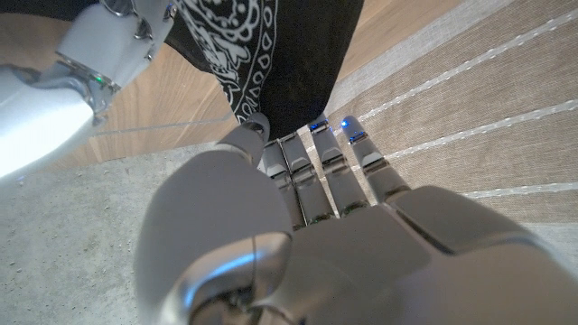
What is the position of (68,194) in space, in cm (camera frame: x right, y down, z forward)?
(-54.4, 6.2, 50.5)

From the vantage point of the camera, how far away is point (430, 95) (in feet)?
1.345

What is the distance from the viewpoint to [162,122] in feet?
1.387

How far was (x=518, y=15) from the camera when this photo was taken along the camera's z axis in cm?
30.8

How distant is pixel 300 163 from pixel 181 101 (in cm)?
31.4

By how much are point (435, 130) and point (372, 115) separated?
0.143 metres

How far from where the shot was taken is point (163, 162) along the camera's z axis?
651 mm

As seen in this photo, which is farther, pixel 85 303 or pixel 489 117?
pixel 85 303

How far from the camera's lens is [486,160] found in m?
0.361

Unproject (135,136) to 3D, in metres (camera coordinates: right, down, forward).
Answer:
(-0.334, -0.064, 0.449)

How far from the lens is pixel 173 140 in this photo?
0.575 m

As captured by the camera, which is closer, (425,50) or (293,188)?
(293,188)

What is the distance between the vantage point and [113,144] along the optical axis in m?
0.454

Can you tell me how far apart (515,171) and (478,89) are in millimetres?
141

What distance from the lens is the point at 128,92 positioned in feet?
0.919

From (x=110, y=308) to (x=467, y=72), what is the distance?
923mm

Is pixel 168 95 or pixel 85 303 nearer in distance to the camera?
pixel 168 95
